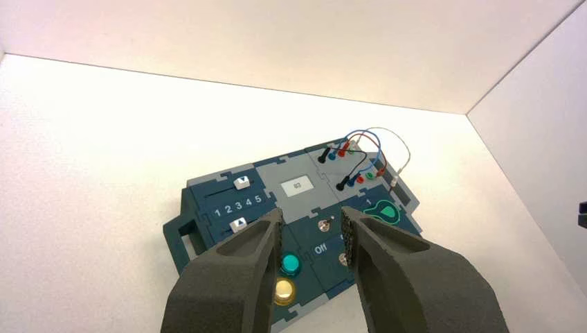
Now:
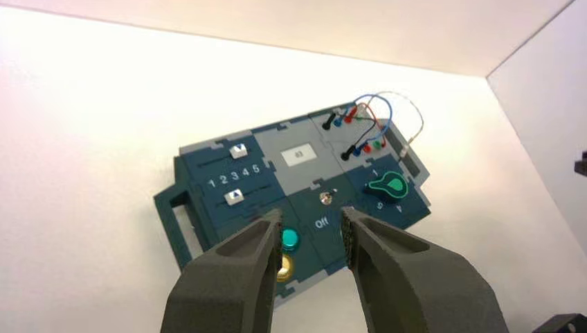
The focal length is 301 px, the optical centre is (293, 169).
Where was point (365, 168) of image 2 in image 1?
[359, 197]
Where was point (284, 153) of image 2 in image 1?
[283, 185]
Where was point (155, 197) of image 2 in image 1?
[163, 225]
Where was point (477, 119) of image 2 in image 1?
[462, 153]
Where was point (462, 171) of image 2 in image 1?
[451, 200]
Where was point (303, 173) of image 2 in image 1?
[302, 202]
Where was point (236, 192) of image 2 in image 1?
[240, 220]
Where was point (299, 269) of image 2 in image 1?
[301, 293]
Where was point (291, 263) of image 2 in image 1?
[293, 288]
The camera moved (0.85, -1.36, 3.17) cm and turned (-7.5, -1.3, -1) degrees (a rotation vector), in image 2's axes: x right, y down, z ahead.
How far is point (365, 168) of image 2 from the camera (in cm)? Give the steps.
Same point in image 1: (359, 197)
Lens distortion: small
With the camera's turn undone = (359, 197) rotated by (7.5, 1.3, 1) degrees = (366, 159)
Shift in y = 159 - 168 = -9 px, too small to triangulate
Estimated depth ≈ 45.0 cm
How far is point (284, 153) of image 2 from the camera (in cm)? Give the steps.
Same point in image 1: (283, 185)
Lens distortion: small
With the camera's turn undone = (283, 185) rotated by (7.5, 1.3, 1) degrees = (290, 145)
Shift in y = 145 - 153 = -8 px, too small to triangulate
Estimated depth ≈ 41.9 cm
